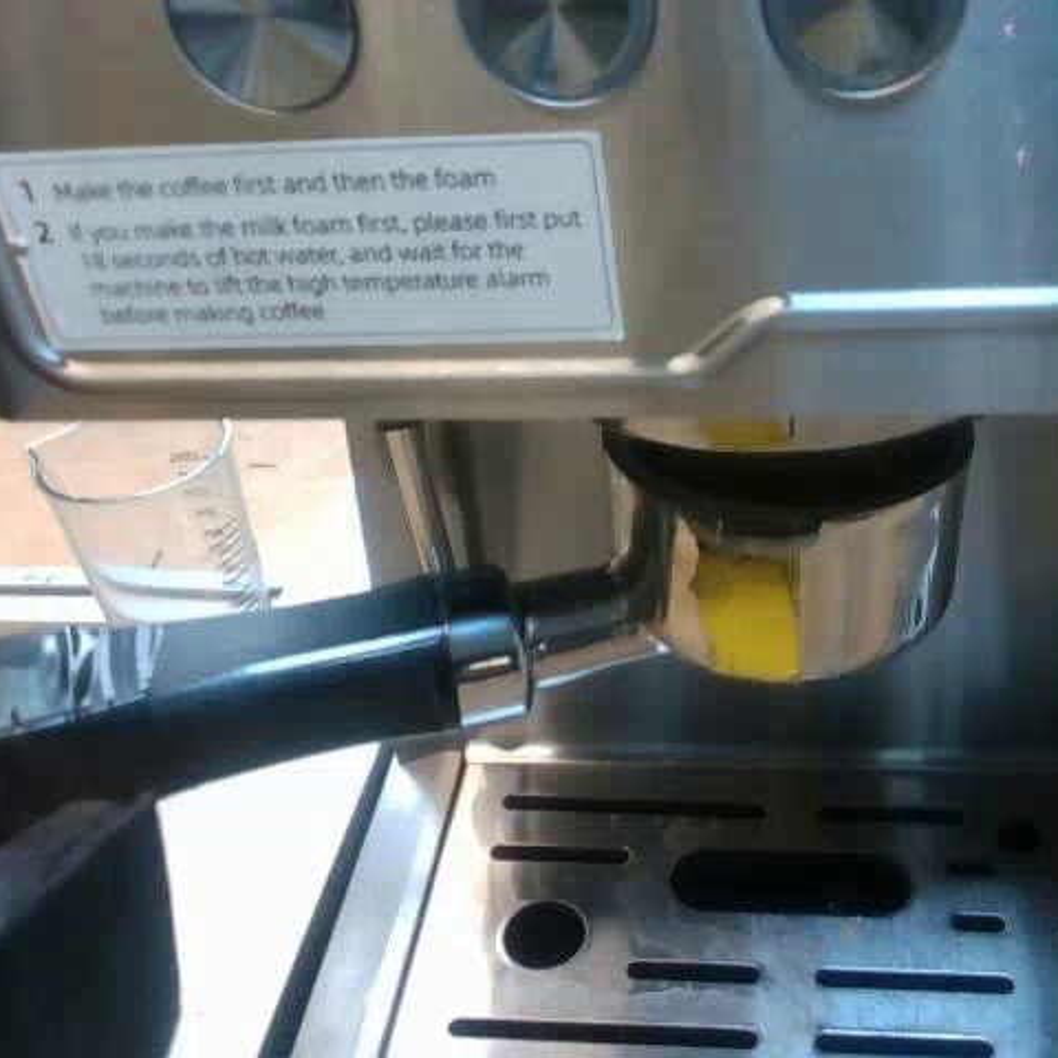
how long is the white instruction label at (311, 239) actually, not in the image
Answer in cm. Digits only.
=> 6.9
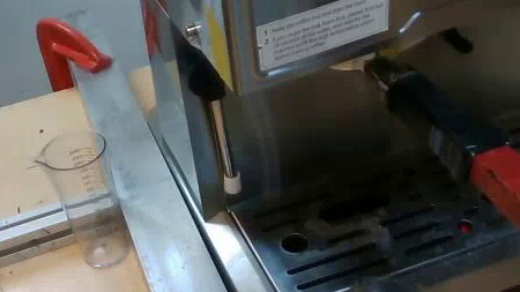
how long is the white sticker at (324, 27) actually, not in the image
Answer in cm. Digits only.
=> 6.9
